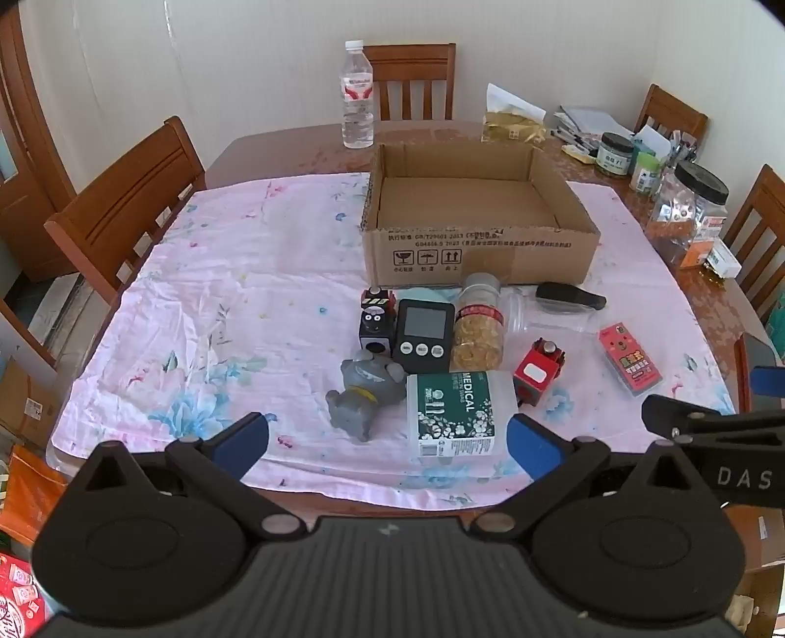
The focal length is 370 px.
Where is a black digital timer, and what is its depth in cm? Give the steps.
Position in the image: (423, 335)
Edge pixels: (396, 335), (451, 340)
Size in the image = √((451 − 396)² + (340 − 335)²) = 55 px
True size ≈ 5.0 cm
Depth = focal length × true size ÷ size in the image = 370 × 5.0 ÷ 55 = 33.6 cm
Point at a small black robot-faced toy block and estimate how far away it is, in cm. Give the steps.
Position in the image: (377, 320)
Edge pixels: (360, 320), (394, 322)
Size in the image = √((394 − 360)² + (322 − 320)²) = 34 px
True size ≈ 2.9 cm
Depth = focal length × true size ÷ size in the image = 370 × 2.9 ÷ 34 = 31.6 cm
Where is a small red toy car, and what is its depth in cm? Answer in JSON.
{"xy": [540, 366], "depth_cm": 26.6}
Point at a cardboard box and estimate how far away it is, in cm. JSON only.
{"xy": [451, 211], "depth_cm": 46.2}
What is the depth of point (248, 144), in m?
0.718
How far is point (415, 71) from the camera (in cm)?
110.2
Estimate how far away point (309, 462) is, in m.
0.270
